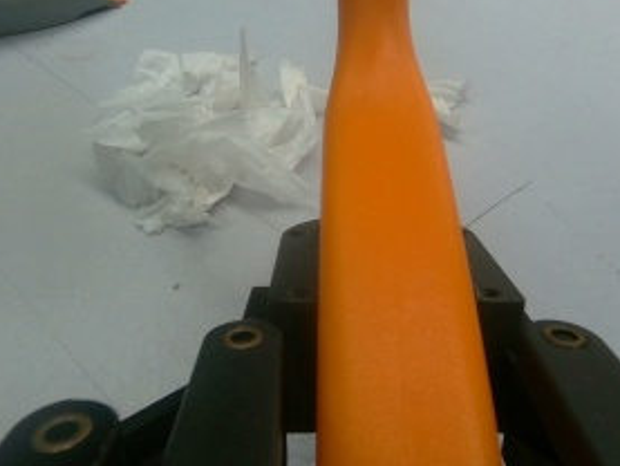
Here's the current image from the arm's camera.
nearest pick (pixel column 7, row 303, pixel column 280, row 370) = pixel column 280, row 370
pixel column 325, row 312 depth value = 3.0 inches
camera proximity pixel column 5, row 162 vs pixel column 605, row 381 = pixel column 605, row 381
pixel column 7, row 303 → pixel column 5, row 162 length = 3.7 inches
